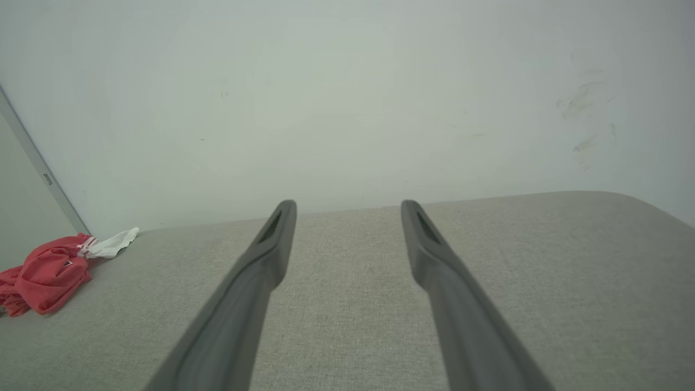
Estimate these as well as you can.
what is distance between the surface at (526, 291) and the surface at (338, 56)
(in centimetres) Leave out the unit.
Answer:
50.8
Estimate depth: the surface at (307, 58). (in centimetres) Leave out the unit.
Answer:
54.8
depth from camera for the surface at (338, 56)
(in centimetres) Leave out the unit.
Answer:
53.7
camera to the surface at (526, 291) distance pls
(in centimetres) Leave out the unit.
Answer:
25.8
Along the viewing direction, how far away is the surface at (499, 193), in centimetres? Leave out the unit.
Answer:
59.6
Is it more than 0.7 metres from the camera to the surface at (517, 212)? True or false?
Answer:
false
